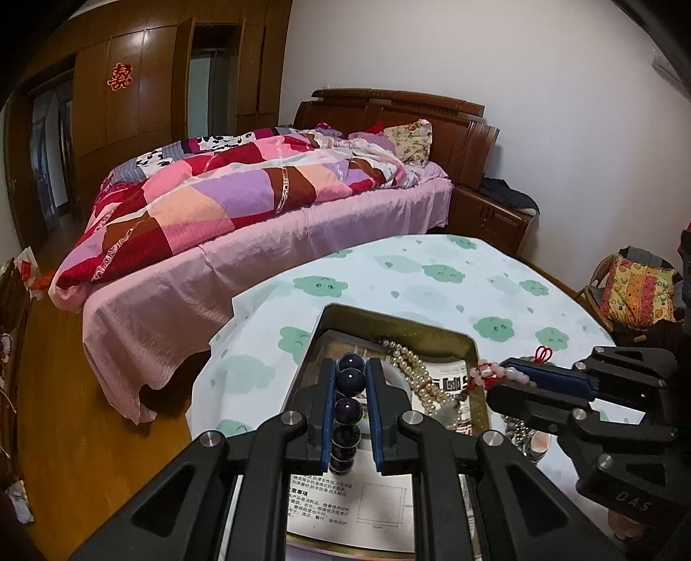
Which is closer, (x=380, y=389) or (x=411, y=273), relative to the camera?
(x=380, y=389)

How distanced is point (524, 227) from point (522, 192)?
0.447 meters

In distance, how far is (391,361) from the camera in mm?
254

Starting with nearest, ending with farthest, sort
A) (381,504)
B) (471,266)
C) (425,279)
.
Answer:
(381,504), (425,279), (471,266)

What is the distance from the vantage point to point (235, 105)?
90.04 inches

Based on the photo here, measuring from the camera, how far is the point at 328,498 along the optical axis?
0.473ft

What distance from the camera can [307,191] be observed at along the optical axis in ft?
2.992

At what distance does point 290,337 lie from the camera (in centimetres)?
26.1

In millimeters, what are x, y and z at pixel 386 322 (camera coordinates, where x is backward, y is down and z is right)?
(-248, 23, 36)

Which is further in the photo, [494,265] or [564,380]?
[494,265]

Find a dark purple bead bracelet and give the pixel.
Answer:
(349, 382)

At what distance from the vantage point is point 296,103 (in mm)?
2586

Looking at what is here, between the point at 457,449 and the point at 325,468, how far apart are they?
4.0 cm

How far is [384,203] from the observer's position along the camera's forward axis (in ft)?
3.704

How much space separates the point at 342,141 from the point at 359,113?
2.469ft

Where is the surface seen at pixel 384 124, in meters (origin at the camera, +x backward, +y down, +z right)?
(-1.716, -1.322, 0.272)

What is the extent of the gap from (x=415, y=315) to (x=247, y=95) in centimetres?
344.0

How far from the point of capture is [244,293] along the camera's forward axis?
0.344m
